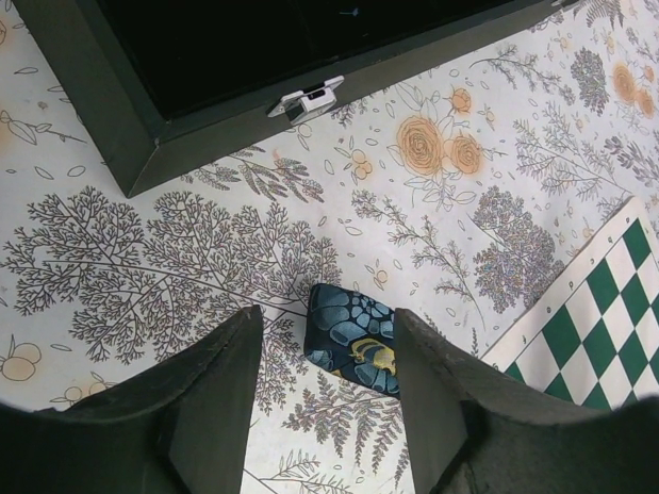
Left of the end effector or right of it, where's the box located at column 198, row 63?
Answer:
left
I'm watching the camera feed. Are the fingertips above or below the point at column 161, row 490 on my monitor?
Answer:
above
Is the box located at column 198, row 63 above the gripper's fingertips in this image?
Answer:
yes
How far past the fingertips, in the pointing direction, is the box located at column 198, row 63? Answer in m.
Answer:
0.129 m
